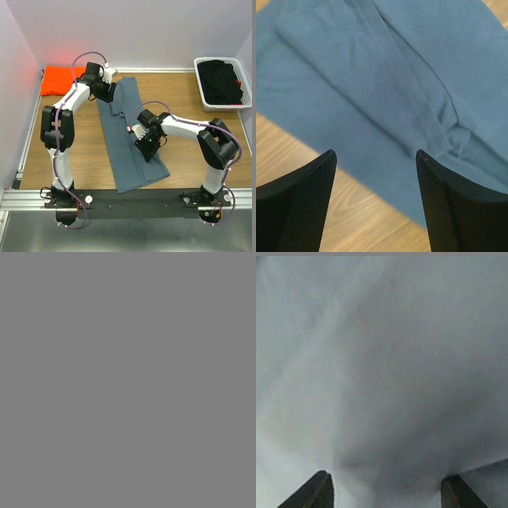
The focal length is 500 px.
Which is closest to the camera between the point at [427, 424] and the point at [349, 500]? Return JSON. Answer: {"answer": "point at [427, 424]"}
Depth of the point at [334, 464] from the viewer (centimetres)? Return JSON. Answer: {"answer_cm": 16.1}
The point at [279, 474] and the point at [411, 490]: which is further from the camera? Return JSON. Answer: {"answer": "point at [279, 474]"}
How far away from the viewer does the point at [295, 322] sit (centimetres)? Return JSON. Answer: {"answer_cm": 13.6}
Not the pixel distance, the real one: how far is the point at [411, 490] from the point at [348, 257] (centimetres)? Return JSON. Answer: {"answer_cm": 7.2}
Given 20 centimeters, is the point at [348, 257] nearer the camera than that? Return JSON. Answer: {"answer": true}
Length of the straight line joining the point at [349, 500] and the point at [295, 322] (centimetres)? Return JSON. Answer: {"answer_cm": 6.5}
